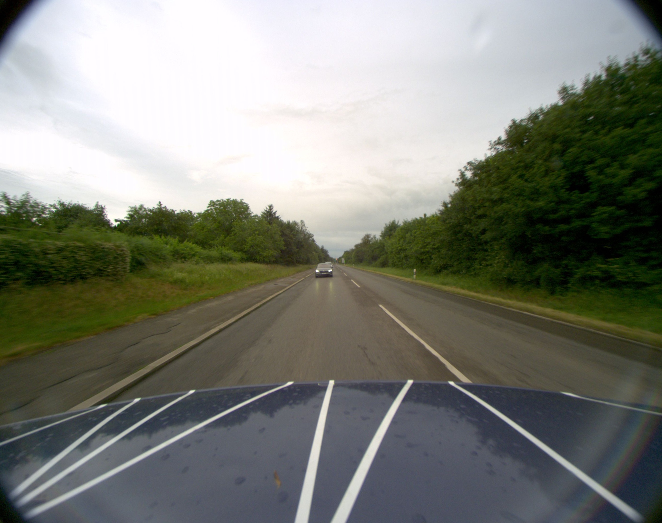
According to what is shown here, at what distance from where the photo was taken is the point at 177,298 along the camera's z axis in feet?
34.0

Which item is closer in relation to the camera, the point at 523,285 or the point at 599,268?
the point at 599,268

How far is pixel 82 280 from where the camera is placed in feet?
27.2

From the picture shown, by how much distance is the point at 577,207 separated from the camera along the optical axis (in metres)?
8.74

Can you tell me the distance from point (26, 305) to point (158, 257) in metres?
8.85

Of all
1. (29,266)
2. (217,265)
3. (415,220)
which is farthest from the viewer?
(415,220)

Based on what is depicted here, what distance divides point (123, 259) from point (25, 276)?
3.32 meters

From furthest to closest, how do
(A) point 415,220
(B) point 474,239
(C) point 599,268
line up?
(A) point 415,220 → (B) point 474,239 → (C) point 599,268

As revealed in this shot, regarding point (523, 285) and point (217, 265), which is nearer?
point (523, 285)

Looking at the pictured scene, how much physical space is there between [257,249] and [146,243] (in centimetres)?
1648

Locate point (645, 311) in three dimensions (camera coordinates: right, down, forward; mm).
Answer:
(10031, 1507, 7442)

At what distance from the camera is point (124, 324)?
19.1 feet

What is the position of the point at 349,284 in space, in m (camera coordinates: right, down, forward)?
(1.23, 1.47, 16.94)

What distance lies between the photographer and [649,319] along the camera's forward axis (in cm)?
691

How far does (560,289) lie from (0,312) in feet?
61.1

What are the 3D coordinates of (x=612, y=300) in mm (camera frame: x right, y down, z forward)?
(10194, 1331, 8460)

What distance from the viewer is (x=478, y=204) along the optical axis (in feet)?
37.4

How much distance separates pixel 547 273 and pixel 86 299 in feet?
57.1

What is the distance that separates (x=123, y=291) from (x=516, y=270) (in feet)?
60.0

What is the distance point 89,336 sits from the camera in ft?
16.1

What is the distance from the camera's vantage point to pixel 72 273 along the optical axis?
25.8 feet

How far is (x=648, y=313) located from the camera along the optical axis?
6.95m

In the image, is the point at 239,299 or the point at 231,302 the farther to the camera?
the point at 239,299
